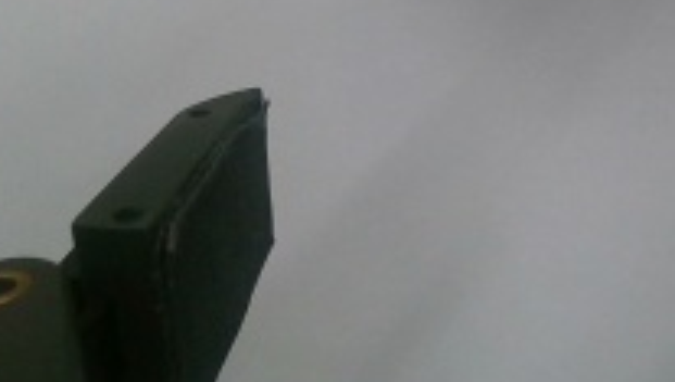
Operator: Which is farther from the spot the photo was taken from, the surface at (135, 184) or the surface at (14, 112)?
Robot: surface at (14, 112)
Operator: Is the surface at (92, 331) or the surface at (360, 246) the nearer one?
Robot: surface at (92, 331)
Operator: Could you tell me how far apart the surface at (92, 331) and the surface at (666, 106) really are (cm)? Leave out the unit.
Robot: 18.5
Operator: Is the surface at (415, 253) less than 40 cm from the camera?
Robot: Yes
Operator: Please tell me the depth of the surface at (666, 106) as seen from the camera. I need it in cm. Leave out the unit.
Robot: 20.5
Operator: Say the depth of the surface at (471, 275). I need it in cm. Leave out the unit.
Robot: 18.1
